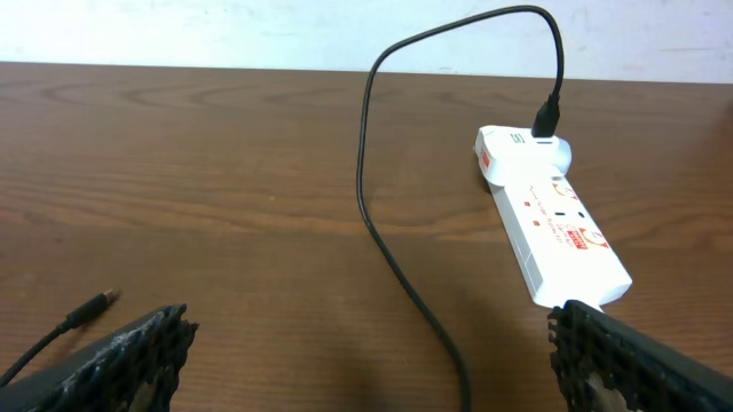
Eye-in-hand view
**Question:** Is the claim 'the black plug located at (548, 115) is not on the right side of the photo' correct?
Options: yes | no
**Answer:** no

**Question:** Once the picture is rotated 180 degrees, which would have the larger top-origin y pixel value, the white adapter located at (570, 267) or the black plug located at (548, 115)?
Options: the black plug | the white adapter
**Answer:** the black plug

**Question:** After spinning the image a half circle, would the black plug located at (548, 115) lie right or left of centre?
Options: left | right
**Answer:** left

